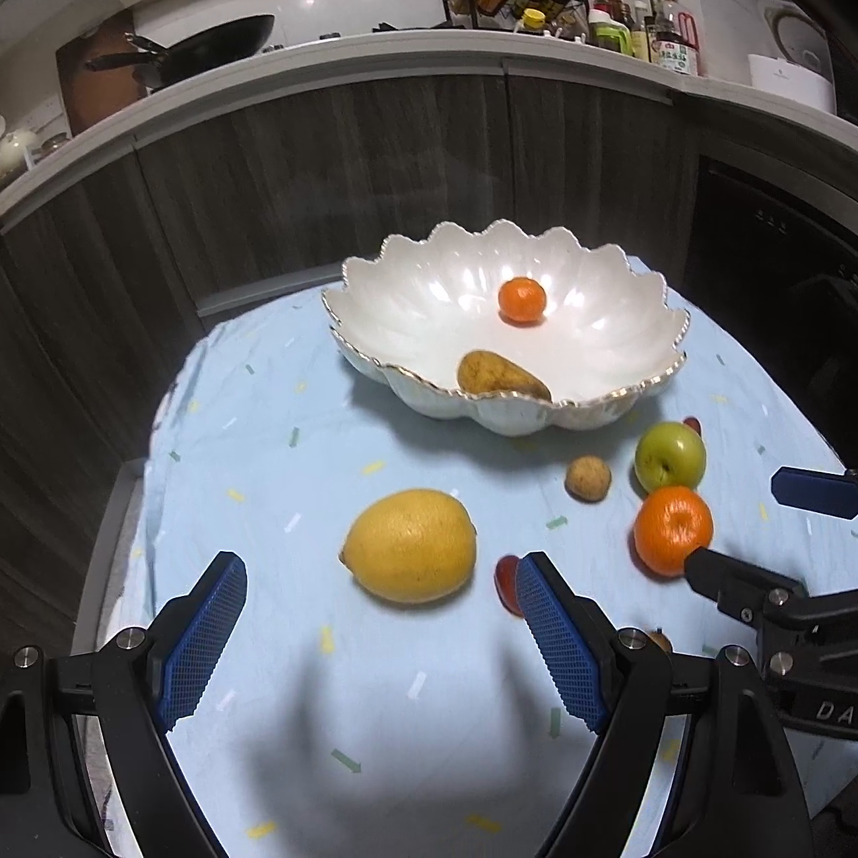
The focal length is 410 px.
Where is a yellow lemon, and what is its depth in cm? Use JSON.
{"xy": [410, 546], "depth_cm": 16.7}
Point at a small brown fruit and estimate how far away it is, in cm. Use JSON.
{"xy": [589, 478], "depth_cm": 20.9}
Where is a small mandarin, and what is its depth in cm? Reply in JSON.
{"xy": [521, 301], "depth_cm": 31.8}
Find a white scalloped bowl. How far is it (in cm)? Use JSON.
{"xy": [616, 369], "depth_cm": 27.8}
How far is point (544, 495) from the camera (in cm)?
22.6
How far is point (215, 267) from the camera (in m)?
0.602
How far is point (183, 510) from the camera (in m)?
0.250
